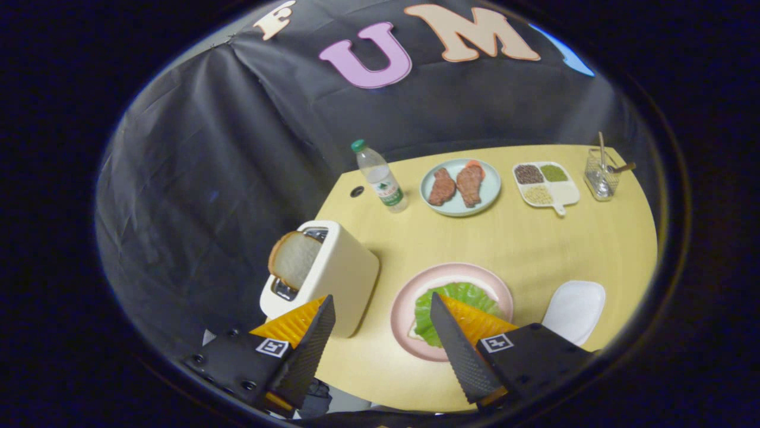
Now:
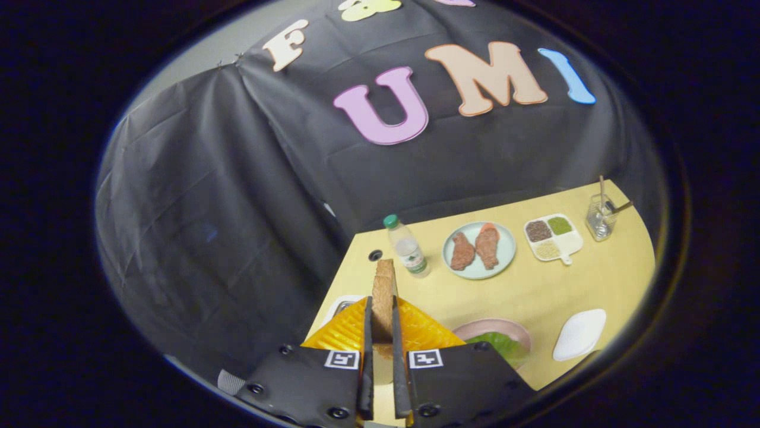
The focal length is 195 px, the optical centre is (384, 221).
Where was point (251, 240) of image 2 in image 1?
[238, 185]
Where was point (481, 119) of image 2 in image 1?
[468, 67]
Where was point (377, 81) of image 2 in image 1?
[360, 35]
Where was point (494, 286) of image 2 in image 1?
[474, 226]
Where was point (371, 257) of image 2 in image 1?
[354, 193]
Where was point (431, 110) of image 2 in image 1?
[415, 57]
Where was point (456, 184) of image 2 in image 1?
[443, 126]
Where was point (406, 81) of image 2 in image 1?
[387, 34]
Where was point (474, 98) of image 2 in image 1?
[458, 47]
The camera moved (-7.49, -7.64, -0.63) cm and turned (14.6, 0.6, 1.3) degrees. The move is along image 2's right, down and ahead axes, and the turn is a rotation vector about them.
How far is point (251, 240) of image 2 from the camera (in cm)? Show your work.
In image 1: (238, 185)
Lens distortion: too large to triangulate
Depth ≈ 60.9 cm
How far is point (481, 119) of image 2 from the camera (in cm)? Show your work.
In image 1: (468, 67)
Lens distortion: too large to triangulate
Depth ≈ 51.0 cm
